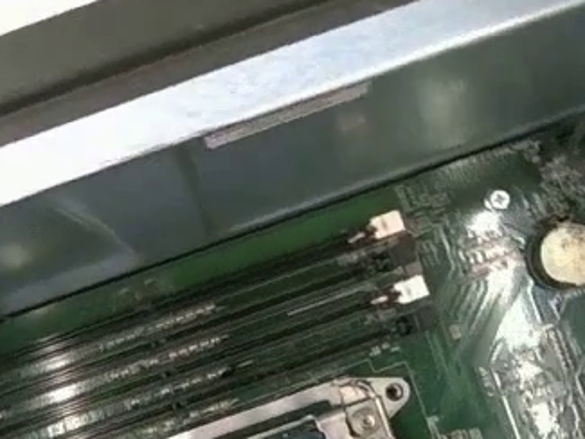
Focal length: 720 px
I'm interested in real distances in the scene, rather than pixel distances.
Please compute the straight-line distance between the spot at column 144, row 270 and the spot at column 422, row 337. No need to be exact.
roughly 9 centimetres
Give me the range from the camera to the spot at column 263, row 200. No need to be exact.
Roughly 19 centimetres.
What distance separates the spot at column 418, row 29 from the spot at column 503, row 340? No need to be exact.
Looks like 16 centimetres.
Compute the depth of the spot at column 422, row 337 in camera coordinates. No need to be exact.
Estimated at 23 centimetres.
